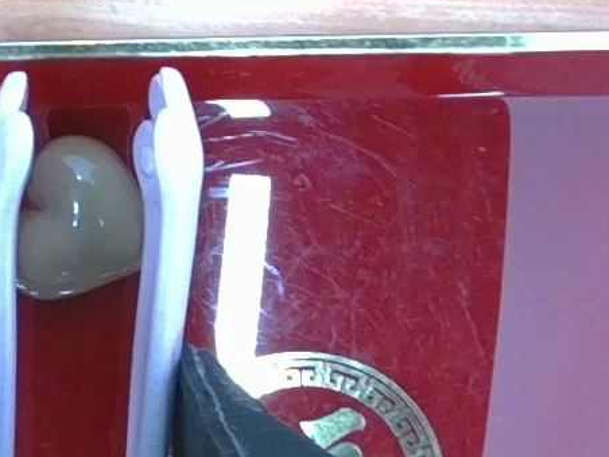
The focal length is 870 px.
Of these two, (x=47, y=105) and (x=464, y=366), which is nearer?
(x=47, y=105)

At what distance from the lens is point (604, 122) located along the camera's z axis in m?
0.18

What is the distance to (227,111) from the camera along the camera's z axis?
15.9cm

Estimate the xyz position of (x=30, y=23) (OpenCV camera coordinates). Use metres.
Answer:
(-0.048, -0.037, 0.151)

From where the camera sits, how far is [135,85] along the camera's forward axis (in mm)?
154

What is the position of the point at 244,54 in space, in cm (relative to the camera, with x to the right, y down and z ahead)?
(-1.1, -3.1, 15.9)

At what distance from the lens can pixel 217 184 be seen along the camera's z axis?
0.524 feet

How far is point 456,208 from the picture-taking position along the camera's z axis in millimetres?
171

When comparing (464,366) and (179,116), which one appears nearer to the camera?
(179,116)

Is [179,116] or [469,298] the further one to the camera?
[469,298]

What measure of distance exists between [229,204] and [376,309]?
0.111 ft

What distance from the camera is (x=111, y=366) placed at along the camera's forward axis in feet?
0.51

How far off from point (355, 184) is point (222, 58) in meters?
0.03

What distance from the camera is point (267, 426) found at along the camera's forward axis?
4.17 inches

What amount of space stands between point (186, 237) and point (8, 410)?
0.04m

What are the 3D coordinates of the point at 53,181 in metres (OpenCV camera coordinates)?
(-0.041, -0.008, 0.139)

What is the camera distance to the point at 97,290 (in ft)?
0.50

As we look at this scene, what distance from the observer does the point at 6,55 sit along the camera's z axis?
0.15 m

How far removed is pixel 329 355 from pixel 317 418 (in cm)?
1.2

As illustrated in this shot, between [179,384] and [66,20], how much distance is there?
0.07 meters

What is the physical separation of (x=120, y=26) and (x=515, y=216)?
8.0 cm
